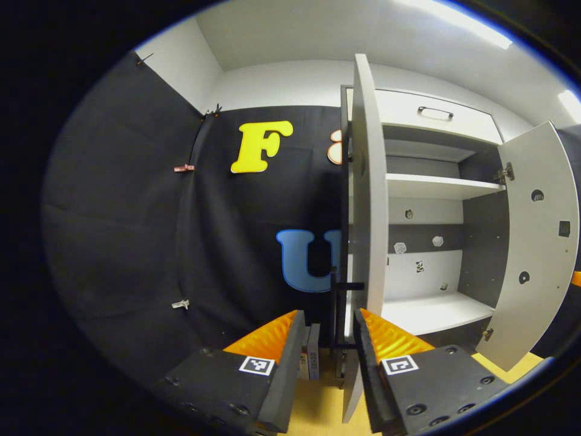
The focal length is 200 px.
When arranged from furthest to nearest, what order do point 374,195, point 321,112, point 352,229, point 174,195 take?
point 321,112 → point 174,195 → point 352,229 → point 374,195

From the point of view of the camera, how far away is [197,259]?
84.6 centimetres

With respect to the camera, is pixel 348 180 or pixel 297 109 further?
pixel 297 109

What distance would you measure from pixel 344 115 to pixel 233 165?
610mm

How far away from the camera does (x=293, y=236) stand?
0.830 metres

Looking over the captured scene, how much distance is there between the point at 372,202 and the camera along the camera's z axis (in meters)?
0.157

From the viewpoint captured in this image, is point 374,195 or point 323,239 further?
point 323,239

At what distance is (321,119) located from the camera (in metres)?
0.872

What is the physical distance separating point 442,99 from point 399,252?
2.169 ft

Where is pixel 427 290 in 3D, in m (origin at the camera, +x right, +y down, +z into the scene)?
(0.556, 0.353, 0.605)

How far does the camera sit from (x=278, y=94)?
0.969 metres

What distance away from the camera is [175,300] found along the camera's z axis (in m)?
0.722

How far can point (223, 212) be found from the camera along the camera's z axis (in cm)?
86.1

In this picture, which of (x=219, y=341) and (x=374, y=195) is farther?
(x=219, y=341)

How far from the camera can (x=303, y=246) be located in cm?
82.3

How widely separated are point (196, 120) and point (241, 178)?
51.2 centimetres

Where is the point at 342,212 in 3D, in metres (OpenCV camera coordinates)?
(0.110, -0.014, 0.403)

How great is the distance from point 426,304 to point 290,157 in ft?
2.997

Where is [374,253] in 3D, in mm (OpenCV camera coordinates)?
(71, 35, 153)

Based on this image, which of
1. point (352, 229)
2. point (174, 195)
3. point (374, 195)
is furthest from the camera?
point (174, 195)

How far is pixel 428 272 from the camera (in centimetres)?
61.0

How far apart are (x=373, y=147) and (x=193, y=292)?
1013 mm
